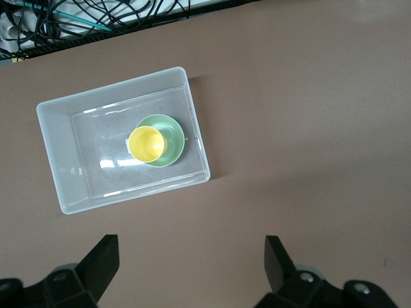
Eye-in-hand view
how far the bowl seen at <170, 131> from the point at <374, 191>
50.4 centimeters

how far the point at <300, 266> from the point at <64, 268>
60.3 centimeters

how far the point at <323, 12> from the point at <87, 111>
61.5 centimeters

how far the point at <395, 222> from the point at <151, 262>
59.4 centimeters

